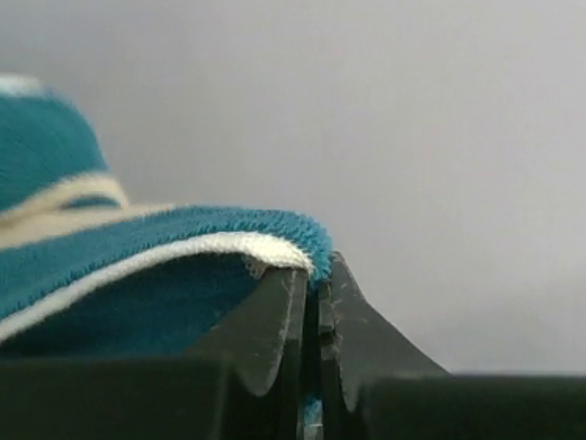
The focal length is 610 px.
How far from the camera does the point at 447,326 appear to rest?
661 mm

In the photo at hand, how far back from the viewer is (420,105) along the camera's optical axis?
415mm

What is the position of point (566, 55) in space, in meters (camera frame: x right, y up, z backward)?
(0.181, 0.109, -0.390)

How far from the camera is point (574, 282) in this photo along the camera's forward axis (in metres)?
0.611

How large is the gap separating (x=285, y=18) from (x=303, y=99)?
0.063 metres

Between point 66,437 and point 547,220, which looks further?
point 547,220

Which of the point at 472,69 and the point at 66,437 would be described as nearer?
the point at 66,437

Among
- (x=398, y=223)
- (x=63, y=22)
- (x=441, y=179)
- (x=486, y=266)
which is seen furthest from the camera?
(x=486, y=266)

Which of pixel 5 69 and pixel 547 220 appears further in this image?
pixel 547 220

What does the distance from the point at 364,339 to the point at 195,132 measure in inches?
13.68

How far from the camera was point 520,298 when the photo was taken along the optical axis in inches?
24.73

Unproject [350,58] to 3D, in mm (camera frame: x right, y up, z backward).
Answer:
(36, 102, -381)

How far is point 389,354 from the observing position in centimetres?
8.4

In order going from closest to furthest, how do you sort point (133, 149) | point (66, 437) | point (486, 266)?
point (66, 437), point (133, 149), point (486, 266)

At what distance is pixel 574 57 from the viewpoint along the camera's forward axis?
15.42 inches

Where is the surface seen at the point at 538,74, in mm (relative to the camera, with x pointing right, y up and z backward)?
(166, 99, -400)

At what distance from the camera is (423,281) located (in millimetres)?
588

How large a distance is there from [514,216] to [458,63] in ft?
0.608

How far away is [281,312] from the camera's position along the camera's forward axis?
101 mm

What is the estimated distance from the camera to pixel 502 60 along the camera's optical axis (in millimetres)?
390

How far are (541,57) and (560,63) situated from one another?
0.051 ft

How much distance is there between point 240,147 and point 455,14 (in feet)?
0.561

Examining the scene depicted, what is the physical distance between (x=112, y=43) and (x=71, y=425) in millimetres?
361
